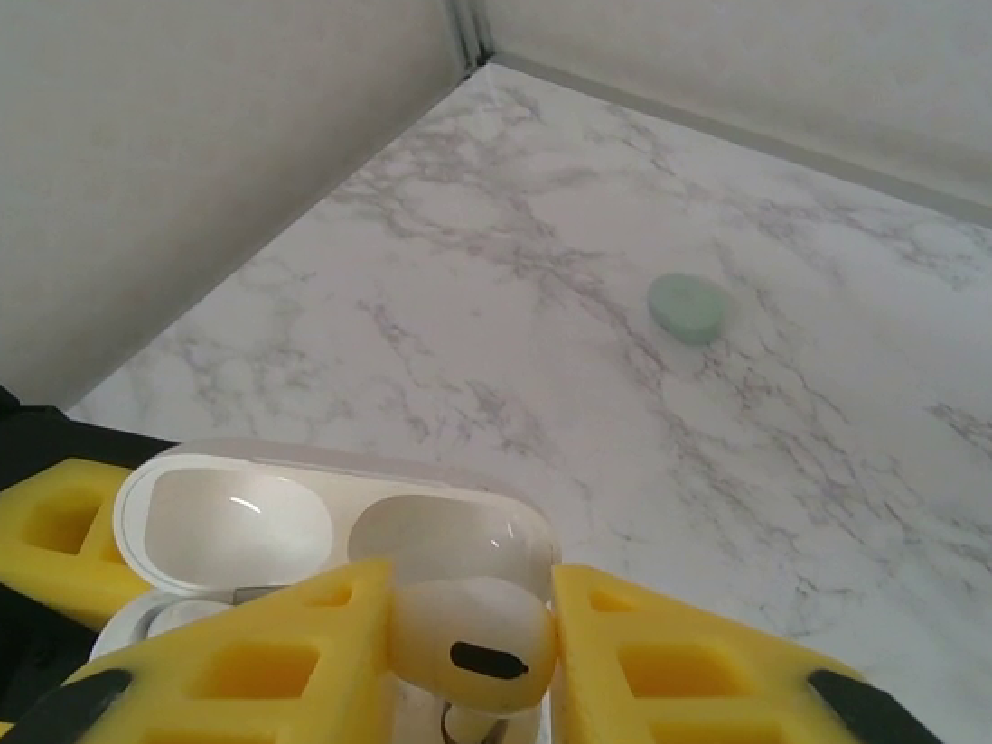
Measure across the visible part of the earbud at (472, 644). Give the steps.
True span: about 1.4 cm
Edges: (460, 706), (485, 578)
Span in the image = sqrt((485 - 460)^2 + (706 - 578)^2) = 130 px
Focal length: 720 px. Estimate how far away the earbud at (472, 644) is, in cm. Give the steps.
Distance from the camera = focal length * true span / span in the image = 720 * 1.4 / 130 = 7.8 cm
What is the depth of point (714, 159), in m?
0.637
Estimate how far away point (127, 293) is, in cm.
69.1
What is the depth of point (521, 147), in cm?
71.0
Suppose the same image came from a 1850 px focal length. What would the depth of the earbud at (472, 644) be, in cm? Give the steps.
Distance from the camera = focal length * true span / span in the image = 1850 * 1.4 / 130 = 19.9 cm
